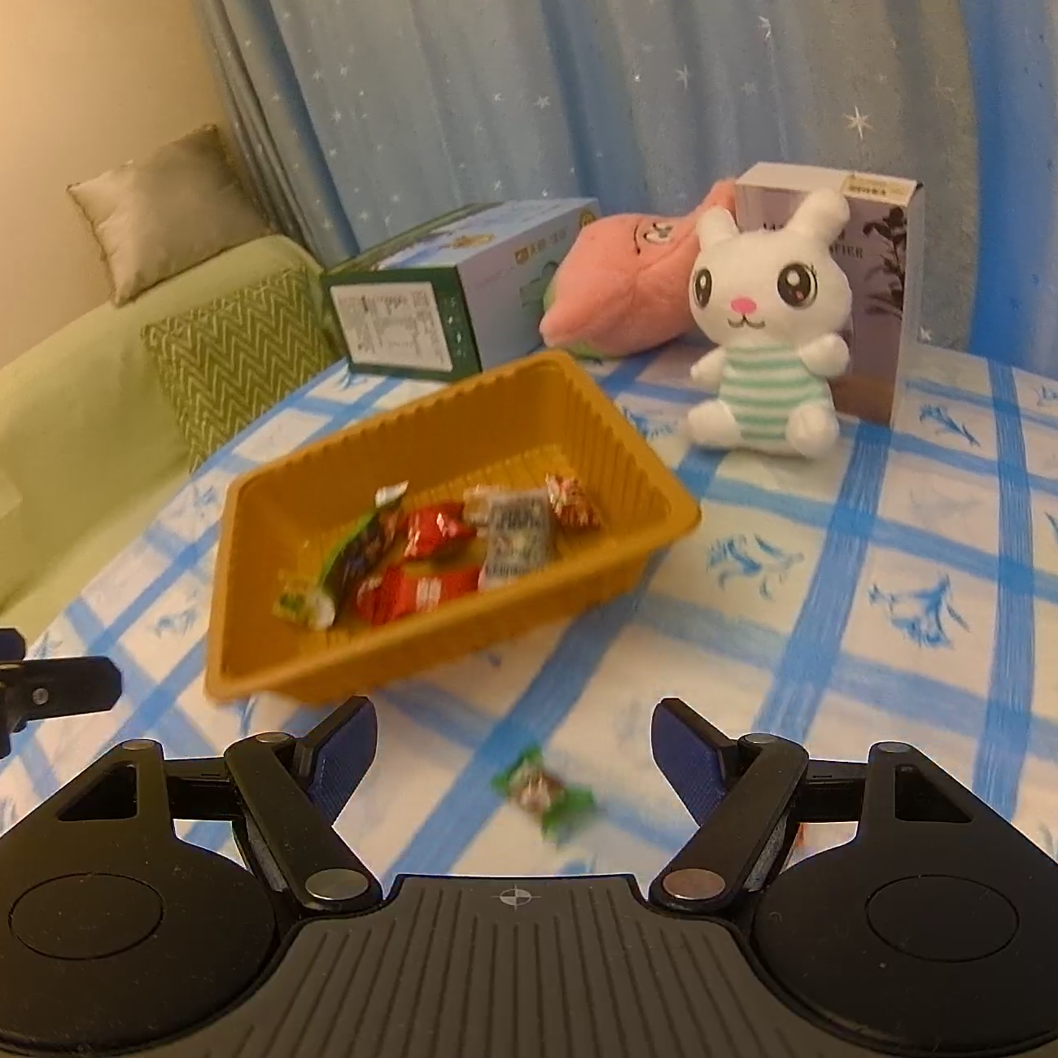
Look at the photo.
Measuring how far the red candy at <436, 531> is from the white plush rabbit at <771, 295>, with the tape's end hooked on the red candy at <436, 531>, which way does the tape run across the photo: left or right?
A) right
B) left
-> A) right
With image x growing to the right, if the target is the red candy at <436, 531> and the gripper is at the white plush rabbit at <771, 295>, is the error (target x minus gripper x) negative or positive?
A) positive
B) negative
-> B) negative
